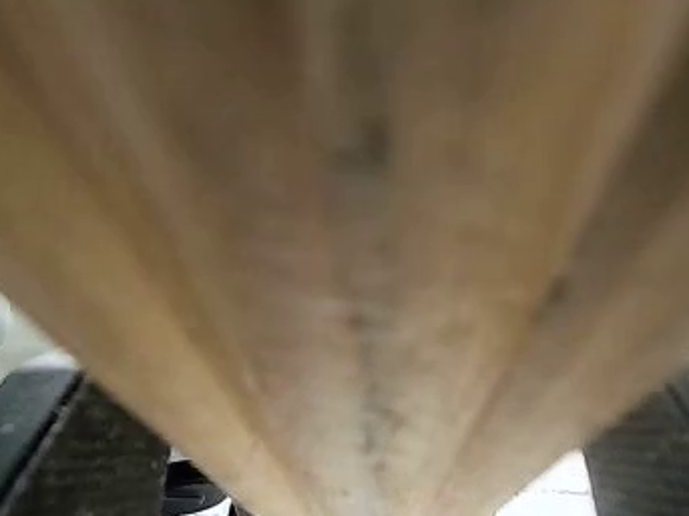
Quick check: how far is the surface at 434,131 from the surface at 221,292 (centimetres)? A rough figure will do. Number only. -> 3
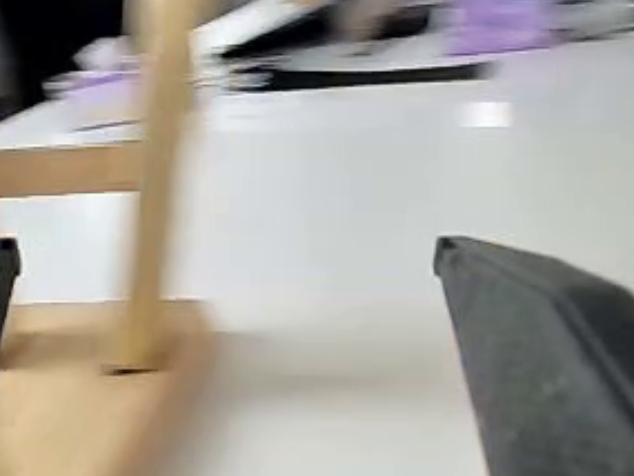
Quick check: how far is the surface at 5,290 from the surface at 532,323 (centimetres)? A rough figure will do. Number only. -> 7
